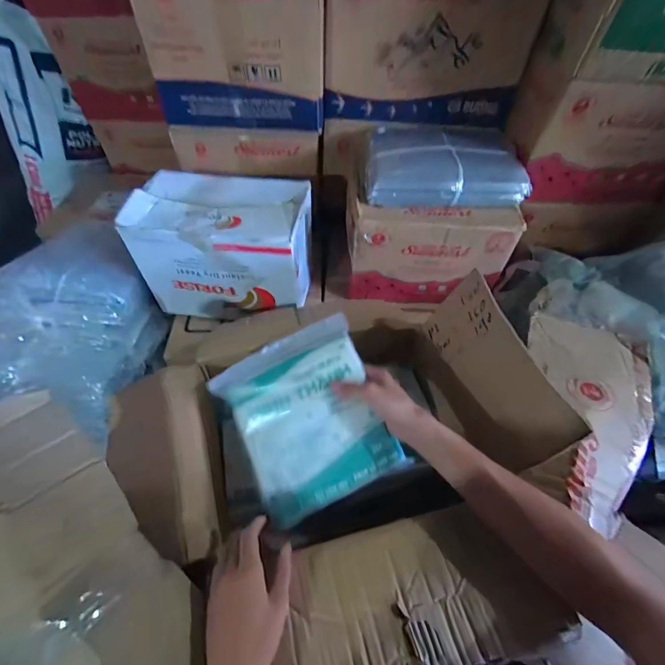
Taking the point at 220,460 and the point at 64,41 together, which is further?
the point at 64,41

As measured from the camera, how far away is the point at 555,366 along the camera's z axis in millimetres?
526

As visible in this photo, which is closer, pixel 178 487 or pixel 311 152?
pixel 178 487

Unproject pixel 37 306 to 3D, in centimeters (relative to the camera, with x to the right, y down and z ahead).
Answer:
(-57.9, -5.1, 70.1)

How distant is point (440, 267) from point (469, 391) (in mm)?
339

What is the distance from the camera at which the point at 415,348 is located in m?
0.665

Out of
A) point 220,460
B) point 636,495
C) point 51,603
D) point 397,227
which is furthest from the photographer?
point 636,495

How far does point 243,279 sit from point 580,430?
0.608m

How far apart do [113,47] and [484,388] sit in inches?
46.21

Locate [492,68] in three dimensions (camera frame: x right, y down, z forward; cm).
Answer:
(32.7, -54.0, 73.1)

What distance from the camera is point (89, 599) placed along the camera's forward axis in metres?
0.339

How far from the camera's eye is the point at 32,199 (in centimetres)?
132.8

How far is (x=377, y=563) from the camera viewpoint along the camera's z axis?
16.42 inches

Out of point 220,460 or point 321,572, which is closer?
point 321,572

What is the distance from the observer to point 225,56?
0.690 m

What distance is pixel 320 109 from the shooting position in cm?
76.5

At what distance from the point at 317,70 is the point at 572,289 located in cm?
71.2

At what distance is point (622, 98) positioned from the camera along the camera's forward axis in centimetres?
62.6

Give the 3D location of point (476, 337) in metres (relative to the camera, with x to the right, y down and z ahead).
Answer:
(0.211, 0.008, 0.524)

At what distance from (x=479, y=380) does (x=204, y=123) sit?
785 millimetres

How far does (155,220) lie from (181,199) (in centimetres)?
7.6

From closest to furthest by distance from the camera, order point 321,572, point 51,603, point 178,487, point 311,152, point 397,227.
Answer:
point 51,603
point 321,572
point 178,487
point 397,227
point 311,152

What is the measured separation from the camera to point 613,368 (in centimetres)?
52.5
